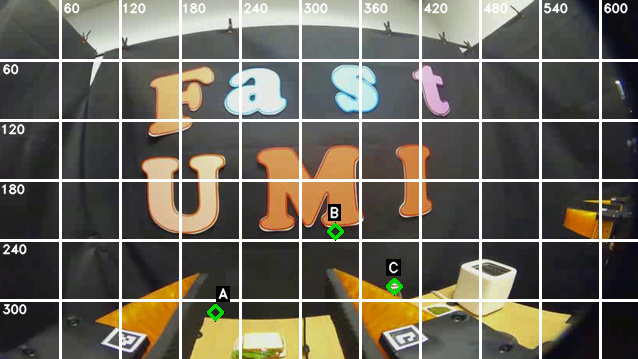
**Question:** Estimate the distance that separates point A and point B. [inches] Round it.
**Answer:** 21 inches

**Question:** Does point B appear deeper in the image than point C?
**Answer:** yes

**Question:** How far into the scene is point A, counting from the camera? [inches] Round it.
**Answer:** 29 inches

